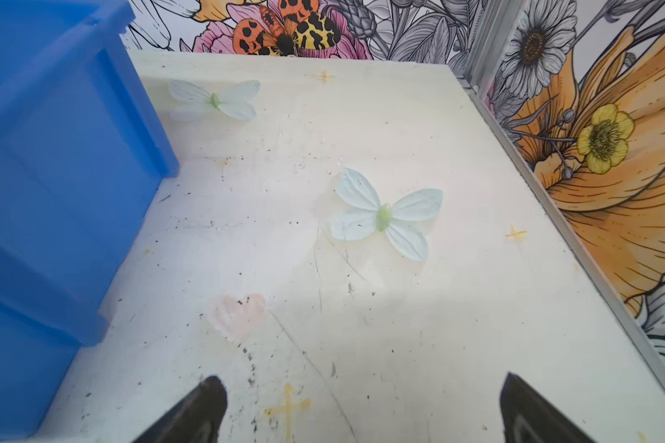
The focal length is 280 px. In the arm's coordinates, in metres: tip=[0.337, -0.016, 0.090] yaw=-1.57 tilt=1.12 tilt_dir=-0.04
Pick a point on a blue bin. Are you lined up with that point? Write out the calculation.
Blue bin: pixel (71, 151)
Going straight down, the gripper lands at: (345, 417)
Gap right in the picture: about -0.159 m
Gap up in the picture: about 0.110 m
Picture right, in the arm's axes = (cos(yaw), sin(yaw)) = (cos(-1.57), sin(-1.57)) = (0.001, -1.000)
Picture up, in the arm's axes = (-sin(yaw), cos(yaw)) = (1.000, 0.001)
Move = gap right * picture right + gap up * picture up = -0.159 * (0.001, -1.000) + 0.110 * (1.000, 0.001) = (0.110, 0.159) m
Goal = tip + move = (0.337, -0.016) + (0.110, 0.159) = (0.447, 0.143) m
Length of the move = sqrt(0.110^2 + 0.159^2) = 0.193 m
Lined up (within 0.02 m)? 0.193 >= 0.02, so no
